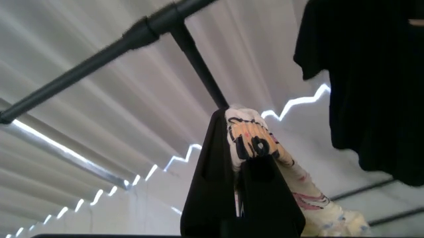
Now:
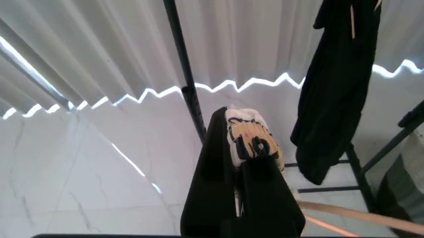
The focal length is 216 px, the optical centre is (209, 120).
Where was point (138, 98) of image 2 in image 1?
[184, 156]
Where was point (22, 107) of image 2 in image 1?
[88, 196]
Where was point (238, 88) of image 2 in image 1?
[278, 116]
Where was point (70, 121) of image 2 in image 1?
[129, 198]
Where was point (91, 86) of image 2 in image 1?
[140, 160]
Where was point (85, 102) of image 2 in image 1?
[138, 176]
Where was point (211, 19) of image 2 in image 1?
[232, 65]
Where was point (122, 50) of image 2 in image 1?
[159, 120]
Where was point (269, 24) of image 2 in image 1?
[290, 48]
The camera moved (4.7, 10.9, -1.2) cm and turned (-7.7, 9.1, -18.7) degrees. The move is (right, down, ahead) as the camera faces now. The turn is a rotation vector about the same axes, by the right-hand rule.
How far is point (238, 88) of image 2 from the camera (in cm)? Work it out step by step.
Same point in image 1: (278, 116)
Lens distortion: small
Corrected for the turn = (278, 116) rotated by (7.7, -9.1, 18.7) degrees = (245, 104)
Disparity in y = 104 - 88 = 16 px
Pixels from centre = 104 - 120 = -16 px
Depth = (focal length × move down - pixels from centre × move ahead) / disparity = (216 × 10.9 - (-16) × (-1.2)) / 16 = (2354.4 - 19.2) / 16 = 2335.2 / 16 = 145.9 cm
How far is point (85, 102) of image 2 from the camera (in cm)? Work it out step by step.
Same point in image 1: (138, 176)
Lens distortion: small
Corrected for the turn = (138, 176) rotated by (7.7, -9.1, 18.7) degrees = (89, 117)
Disparity in y = 117 - 102 = 15 px
Pixels from centre = 117 - 120 = -3 px
Depth = (focal length × move down - pixels from centre × move ahead) / disparity = (216 × 10.9 - (-3) × (-1.2)) / 15 = (2354.4 - 3.6) / 15 = 2350.8 / 15 = 156.7 cm
